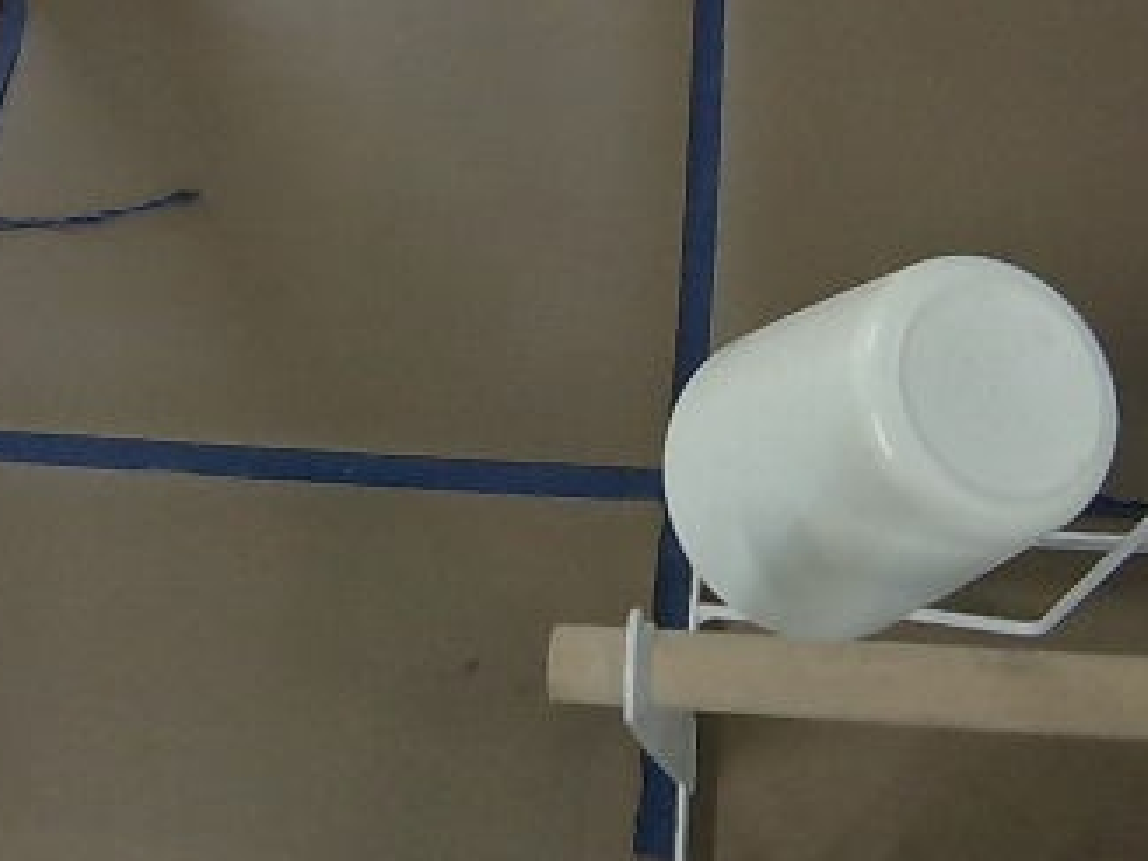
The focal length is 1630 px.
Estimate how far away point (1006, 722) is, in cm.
26.9
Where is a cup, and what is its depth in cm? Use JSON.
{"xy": [862, 453], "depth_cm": 30.5}
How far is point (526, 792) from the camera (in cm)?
44.8
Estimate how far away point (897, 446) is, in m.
0.301
